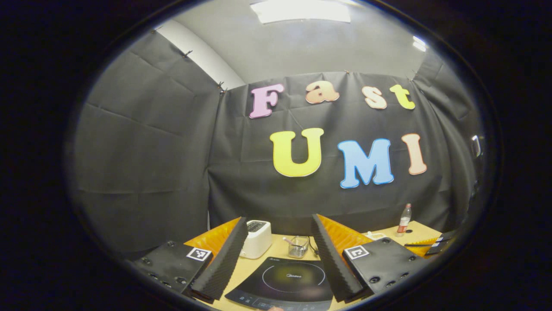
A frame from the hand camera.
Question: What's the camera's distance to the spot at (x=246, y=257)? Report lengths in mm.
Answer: 465 millimeters

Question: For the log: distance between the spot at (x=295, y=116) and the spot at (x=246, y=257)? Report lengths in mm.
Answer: 1006 millimeters

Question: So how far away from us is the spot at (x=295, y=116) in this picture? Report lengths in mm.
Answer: 931 millimeters

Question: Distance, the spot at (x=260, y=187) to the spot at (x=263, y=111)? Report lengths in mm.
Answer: 646 millimeters

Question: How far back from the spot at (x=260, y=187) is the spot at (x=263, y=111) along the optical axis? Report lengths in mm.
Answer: 151 millimeters

